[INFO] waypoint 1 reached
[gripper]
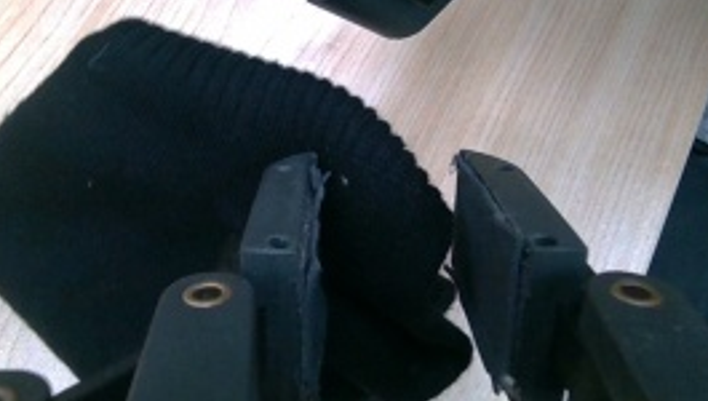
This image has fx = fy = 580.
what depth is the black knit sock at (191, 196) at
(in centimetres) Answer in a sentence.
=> The estimated depth of the black knit sock at (191, 196) from the camera is 9.7 cm.
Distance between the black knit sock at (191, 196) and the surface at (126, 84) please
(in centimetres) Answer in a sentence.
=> The direct distance between the black knit sock at (191, 196) and the surface at (126, 84) works out to 2.2 cm.
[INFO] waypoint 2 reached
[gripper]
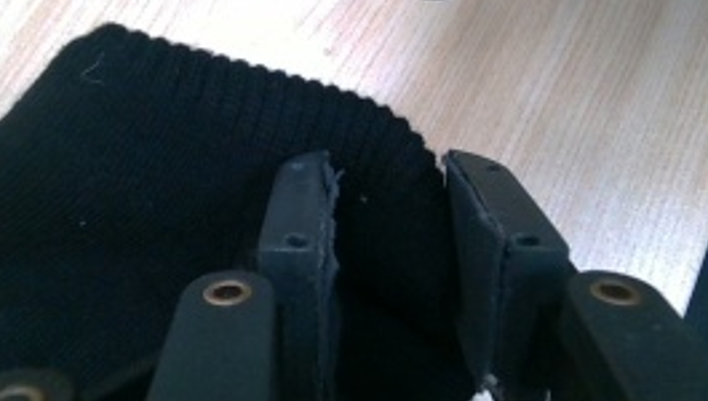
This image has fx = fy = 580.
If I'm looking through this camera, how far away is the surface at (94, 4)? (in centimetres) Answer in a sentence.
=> The estimated depth of the surface at (94, 4) from the camera is 14.1 cm.
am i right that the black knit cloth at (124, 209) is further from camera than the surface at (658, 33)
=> no
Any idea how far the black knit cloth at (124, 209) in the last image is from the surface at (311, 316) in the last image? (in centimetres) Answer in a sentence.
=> The black knit cloth at (124, 209) in the last image and the surface at (311, 316) in the last image are 3.9 cm apart.
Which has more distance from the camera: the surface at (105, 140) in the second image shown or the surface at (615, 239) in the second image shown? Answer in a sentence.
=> Measured from the camera, the farther of the surface at (615, 239) in the second image shown and the surface at (105, 140) in the second image shown is the surface at (615, 239) in the second image shown.
